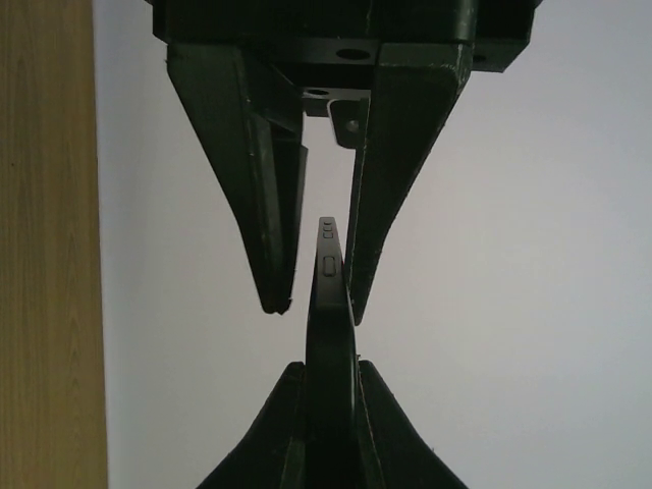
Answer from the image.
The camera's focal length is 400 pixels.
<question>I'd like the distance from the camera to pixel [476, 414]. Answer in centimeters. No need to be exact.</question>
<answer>54 cm</answer>
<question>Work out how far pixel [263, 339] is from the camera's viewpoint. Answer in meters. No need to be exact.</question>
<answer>0.54 m</answer>
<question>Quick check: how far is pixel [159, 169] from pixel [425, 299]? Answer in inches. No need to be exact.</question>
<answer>16 in</answer>
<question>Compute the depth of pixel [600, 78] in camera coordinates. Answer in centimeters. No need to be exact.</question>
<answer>54 cm</answer>
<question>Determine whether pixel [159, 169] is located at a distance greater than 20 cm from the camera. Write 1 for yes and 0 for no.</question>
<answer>1</answer>
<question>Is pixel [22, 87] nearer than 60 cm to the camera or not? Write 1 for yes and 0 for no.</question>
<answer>1</answer>
